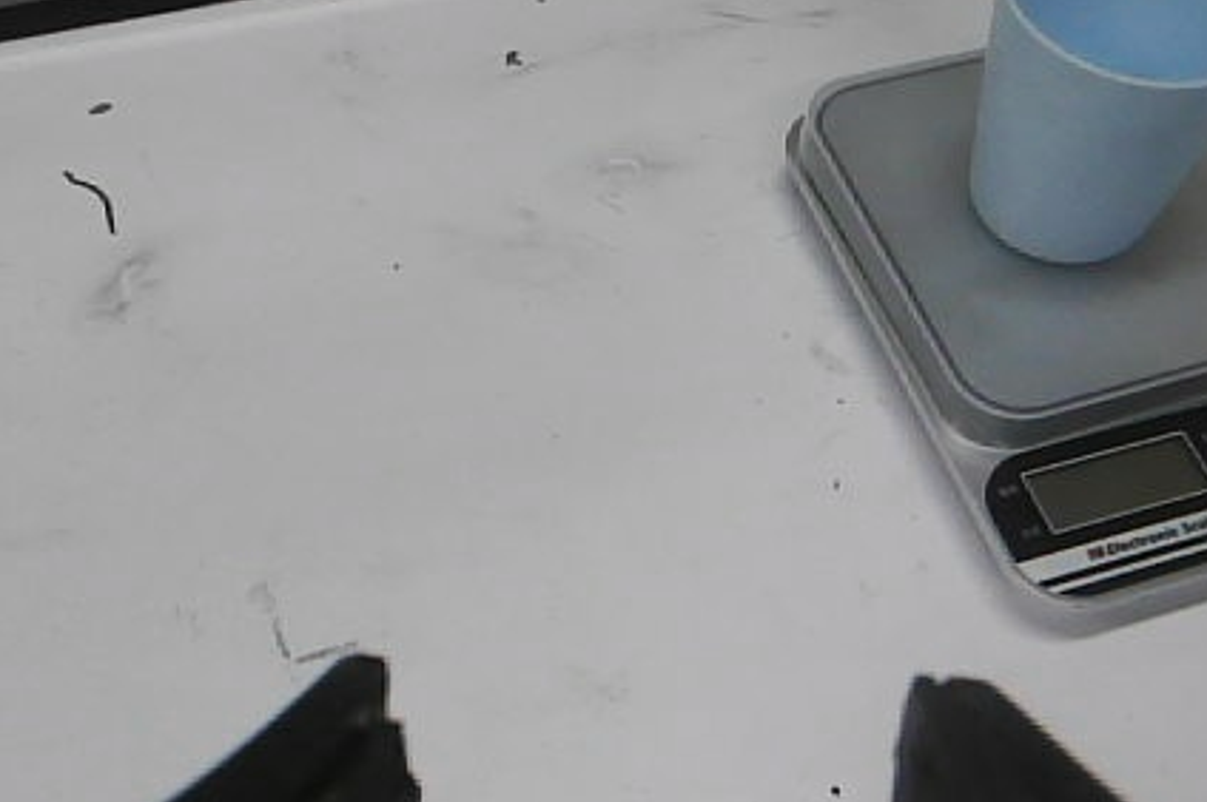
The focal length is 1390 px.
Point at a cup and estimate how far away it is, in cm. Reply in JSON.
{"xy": [1137, 21], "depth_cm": 41.4}
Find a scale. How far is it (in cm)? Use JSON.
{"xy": [1168, 422], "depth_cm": 41.6}
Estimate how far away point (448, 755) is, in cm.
36.9
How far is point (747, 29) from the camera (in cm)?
54.1
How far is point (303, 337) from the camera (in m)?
0.446
